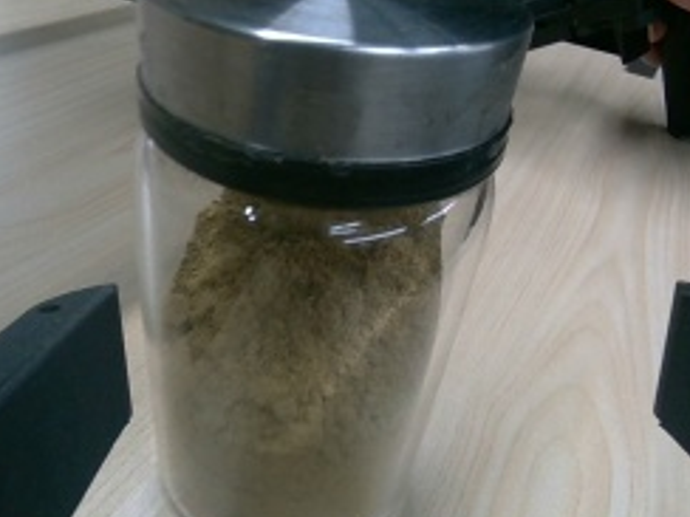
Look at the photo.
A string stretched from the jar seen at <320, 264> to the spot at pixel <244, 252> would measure 1.4 cm.
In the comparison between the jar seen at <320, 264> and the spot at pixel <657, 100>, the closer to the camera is the jar seen at <320, 264>.
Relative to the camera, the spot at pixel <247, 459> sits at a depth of 14.4 cm.
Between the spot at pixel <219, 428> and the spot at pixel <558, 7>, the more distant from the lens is the spot at pixel <558, 7>.
